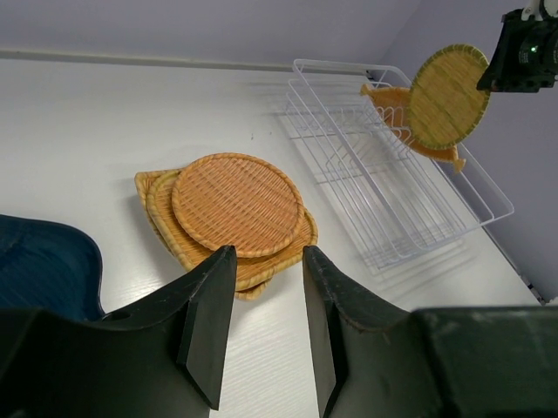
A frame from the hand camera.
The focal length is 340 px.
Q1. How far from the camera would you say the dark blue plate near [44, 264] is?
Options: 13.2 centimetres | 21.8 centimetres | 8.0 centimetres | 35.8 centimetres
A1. 35.8 centimetres

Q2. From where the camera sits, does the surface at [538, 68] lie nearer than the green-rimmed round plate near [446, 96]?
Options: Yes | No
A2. Yes

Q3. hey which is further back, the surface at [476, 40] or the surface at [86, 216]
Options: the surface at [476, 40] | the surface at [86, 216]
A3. the surface at [476, 40]

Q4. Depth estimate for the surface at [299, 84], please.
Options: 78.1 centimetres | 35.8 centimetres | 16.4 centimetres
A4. 78.1 centimetres

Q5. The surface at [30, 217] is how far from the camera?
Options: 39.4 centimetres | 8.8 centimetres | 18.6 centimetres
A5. 39.4 centimetres

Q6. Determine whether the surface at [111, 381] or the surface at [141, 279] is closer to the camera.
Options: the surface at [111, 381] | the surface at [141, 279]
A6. the surface at [111, 381]

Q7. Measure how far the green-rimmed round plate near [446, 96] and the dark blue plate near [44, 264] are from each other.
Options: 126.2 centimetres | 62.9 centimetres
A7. 62.9 centimetres

